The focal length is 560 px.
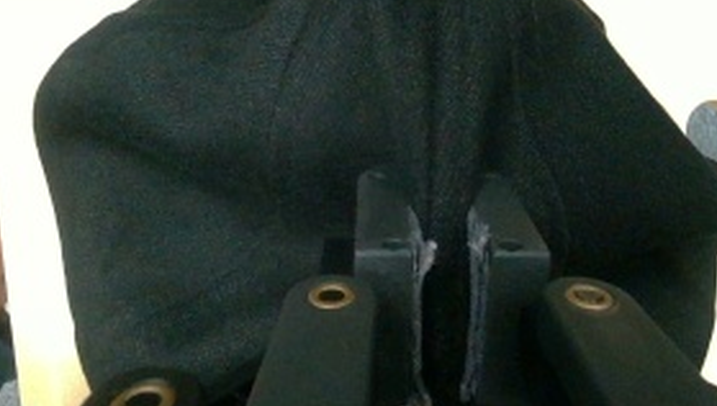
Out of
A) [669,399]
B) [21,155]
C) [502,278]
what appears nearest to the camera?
[669,399]

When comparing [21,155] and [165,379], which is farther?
[21,155]

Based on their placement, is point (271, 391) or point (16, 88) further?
point (16, 88)

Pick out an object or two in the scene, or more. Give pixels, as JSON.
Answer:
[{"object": "black cap", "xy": [343, 119]}]

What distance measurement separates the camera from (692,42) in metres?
0.427

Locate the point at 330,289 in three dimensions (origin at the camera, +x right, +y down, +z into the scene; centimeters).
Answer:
(-0.4, 1.2, 7.8)

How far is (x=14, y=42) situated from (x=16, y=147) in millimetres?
73

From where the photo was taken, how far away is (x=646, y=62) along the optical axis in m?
0.422

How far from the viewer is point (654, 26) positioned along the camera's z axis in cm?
42.4

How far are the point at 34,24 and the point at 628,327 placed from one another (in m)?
0.428

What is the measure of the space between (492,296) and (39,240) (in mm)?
373

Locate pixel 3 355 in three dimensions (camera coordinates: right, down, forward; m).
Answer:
(-0.279, 0.120, 0.448)

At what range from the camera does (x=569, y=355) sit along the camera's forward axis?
66 mm

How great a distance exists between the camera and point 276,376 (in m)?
0.061

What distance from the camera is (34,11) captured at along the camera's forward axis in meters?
0.383

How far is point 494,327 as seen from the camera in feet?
0.274

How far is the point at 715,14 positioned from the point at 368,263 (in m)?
0.473

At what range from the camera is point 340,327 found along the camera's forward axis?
7.0 centimetres
